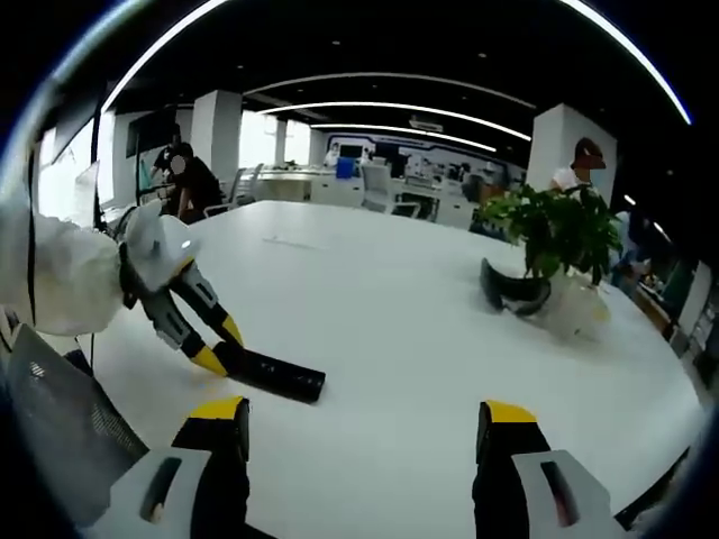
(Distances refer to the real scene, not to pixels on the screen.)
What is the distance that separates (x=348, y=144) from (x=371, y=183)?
11.208 ft

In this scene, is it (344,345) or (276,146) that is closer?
(344,345)

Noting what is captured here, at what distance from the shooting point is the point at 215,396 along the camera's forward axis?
21.3 centimetres

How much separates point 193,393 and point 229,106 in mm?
4476

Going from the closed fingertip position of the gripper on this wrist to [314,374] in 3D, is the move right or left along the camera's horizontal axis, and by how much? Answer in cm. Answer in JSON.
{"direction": "left", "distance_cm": 6.3}

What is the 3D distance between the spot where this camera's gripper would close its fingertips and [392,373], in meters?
0.166

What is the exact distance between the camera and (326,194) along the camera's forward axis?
262.3cm

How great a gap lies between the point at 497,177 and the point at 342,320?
5183 millimetres

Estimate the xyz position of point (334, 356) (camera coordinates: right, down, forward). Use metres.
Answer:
(-0.035, 0.089, 0.300)

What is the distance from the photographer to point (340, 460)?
0.178 metres

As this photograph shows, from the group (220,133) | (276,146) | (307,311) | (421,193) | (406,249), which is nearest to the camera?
(307,311)

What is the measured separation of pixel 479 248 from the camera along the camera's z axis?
0.798m

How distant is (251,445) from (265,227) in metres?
0.724

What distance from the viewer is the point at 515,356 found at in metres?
0.316

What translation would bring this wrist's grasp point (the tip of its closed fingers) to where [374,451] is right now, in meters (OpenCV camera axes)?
(0.002, 0.103, 0.062)

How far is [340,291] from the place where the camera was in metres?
0.440

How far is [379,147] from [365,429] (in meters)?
5.523

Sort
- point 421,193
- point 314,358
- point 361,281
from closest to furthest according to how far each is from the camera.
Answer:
point 314,358, point 361,281, point 421,193

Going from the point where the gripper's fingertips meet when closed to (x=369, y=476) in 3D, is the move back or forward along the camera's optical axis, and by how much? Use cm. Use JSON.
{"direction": "forward", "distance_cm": 3.8}

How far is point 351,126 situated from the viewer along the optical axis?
4665 millimetres

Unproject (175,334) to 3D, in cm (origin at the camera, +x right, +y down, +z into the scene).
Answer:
(-19.3, 4.8, 18.9)

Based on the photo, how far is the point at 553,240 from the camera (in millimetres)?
356

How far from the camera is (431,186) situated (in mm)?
2815

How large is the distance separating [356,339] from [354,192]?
243.8 cm

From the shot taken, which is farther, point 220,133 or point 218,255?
point 220,133

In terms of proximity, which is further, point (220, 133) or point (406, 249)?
point (220, 133)

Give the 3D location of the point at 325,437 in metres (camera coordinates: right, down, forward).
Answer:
(-0.035, 0.147, 0.199)
